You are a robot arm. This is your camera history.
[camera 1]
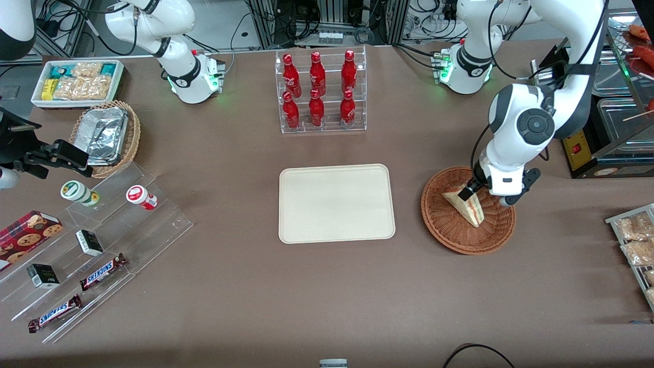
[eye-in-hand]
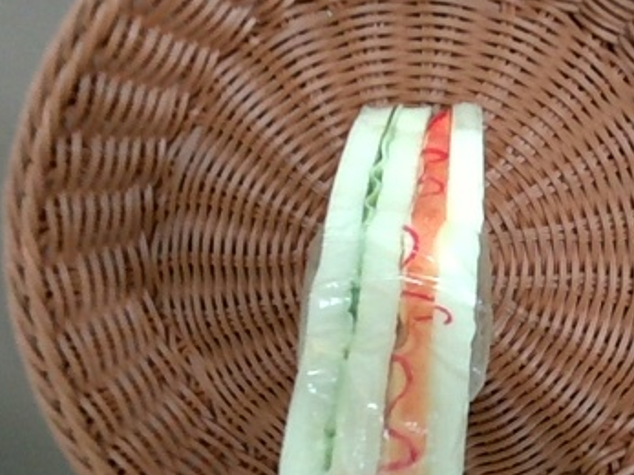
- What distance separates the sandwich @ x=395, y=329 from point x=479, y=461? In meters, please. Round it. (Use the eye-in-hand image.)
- 0.12 m
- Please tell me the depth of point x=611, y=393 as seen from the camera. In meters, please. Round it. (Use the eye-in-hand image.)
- 0.27 m
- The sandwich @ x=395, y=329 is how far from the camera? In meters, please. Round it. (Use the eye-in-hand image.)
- 0.20 m
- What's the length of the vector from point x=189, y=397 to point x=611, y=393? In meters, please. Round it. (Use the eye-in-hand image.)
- 0.18 m
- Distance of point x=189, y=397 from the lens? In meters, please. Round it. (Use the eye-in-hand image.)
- 0.31 m
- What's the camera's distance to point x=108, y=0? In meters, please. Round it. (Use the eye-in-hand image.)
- 0.25 m
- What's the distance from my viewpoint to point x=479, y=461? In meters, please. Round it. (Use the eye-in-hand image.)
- 0.29 m
